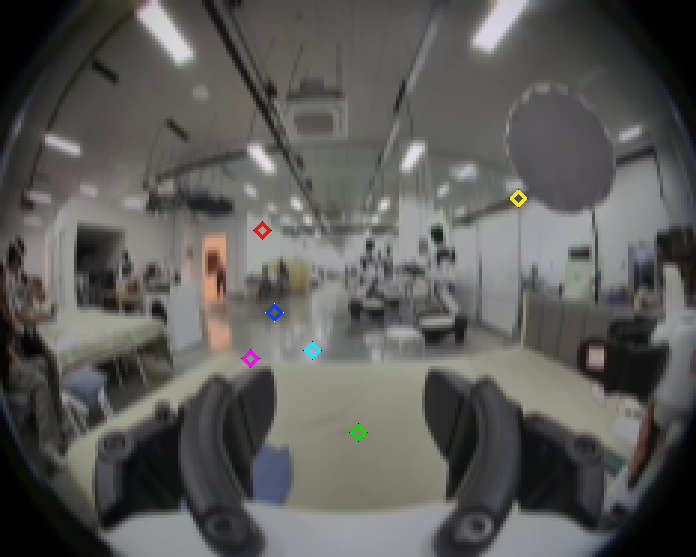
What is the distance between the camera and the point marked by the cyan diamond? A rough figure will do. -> Roughly 2.5 m from the viewpoint.
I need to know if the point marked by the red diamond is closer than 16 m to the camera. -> yes
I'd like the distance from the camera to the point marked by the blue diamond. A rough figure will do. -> Somewhere near 4.7 m.
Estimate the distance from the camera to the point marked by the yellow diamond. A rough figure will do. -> Roughly 5.6 m.
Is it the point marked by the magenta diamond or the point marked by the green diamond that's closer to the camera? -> The point marked by the green diamond is closest.
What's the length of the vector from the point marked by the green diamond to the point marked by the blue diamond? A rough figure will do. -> Straight line: 4.6 m.
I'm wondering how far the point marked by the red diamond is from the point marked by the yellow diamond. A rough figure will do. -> Straight line: 10.2 m.
